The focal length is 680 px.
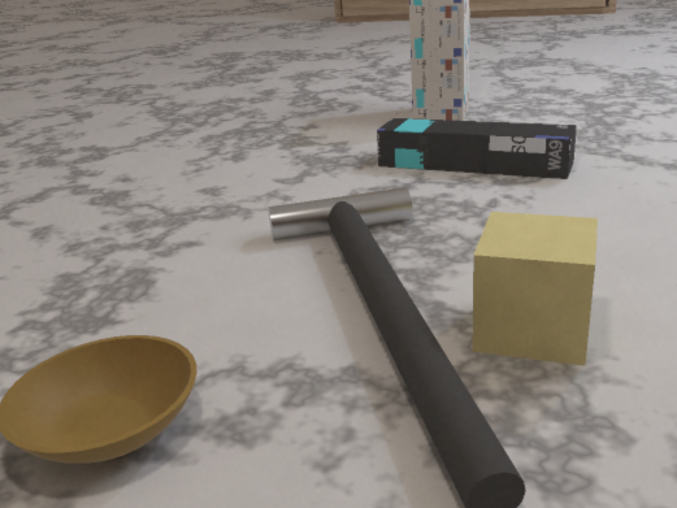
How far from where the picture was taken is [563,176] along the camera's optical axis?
60.0 centimetres

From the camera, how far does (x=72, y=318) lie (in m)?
0.442

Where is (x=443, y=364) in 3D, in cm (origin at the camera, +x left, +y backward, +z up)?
(-5.0, -32.1, -5.3)

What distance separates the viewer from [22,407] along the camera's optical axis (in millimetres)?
330

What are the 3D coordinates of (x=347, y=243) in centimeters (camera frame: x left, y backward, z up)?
(-0.7, -46.2, 0.7)

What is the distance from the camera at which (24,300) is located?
0.470 metres

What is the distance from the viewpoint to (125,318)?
0.436 metres

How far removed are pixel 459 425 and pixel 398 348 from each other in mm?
71

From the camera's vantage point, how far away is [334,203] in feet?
1.714

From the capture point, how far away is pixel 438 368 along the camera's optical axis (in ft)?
1.040

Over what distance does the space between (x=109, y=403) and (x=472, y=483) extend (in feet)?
0.633

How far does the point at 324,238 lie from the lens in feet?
1.725

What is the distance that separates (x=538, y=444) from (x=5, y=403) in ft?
0.809

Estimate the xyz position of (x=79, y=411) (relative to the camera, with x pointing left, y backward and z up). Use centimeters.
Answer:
(13.0, -34.6, -7.9)

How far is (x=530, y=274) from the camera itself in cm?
33.9

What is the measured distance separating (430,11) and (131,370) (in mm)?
542
